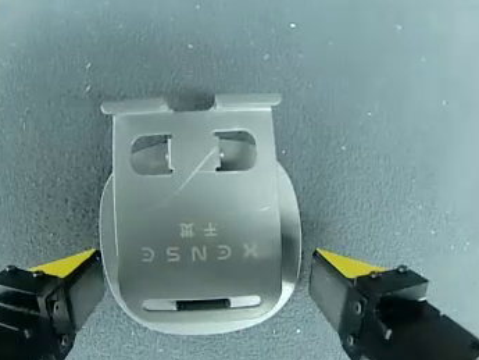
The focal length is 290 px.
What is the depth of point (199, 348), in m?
0.113
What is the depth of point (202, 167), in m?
0.104
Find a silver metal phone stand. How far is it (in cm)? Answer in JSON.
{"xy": [196, 230], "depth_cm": 10.0}
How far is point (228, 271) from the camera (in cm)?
9.8
